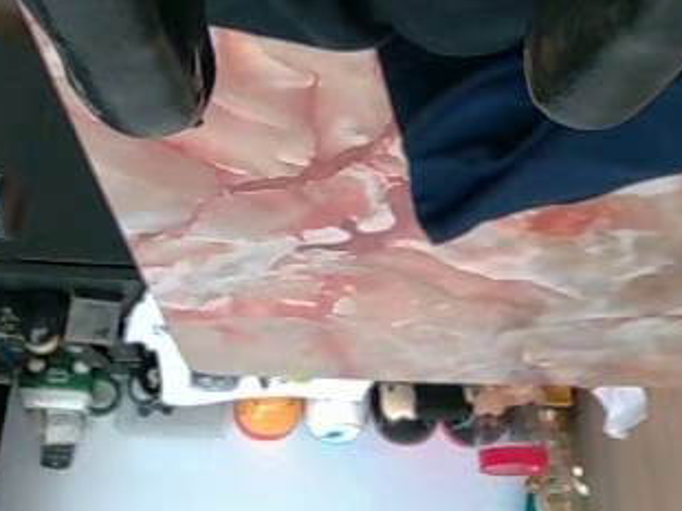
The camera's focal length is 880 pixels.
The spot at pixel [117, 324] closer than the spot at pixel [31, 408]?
yes
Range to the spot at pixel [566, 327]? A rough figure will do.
57 cm
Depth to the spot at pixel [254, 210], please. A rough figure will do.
41 cm
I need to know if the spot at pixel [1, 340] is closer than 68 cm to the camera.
no
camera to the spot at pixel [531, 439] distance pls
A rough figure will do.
123 cm
